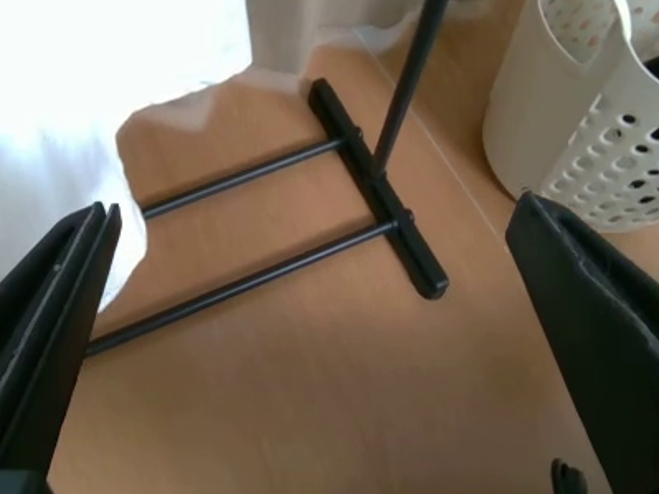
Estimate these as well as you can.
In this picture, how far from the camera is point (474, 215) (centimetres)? About 86.5 cm
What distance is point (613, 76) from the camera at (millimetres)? About 576 mm
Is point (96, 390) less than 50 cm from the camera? No
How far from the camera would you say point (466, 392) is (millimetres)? About 750 mm
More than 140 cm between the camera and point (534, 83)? No
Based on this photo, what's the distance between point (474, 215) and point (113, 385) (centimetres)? About 58.8 cm
